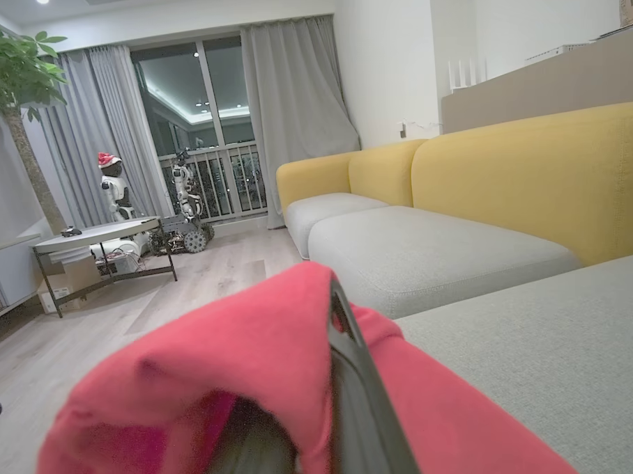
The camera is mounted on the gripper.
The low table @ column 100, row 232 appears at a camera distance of 2187 millimetres.
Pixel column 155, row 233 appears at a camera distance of 3375 millimetres.
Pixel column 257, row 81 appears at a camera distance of 3546 millimetres.
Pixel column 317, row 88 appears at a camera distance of 3572 millimetres.
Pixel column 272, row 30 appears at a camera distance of 3501 millimetres.
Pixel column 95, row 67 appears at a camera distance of 3287 millimetres.
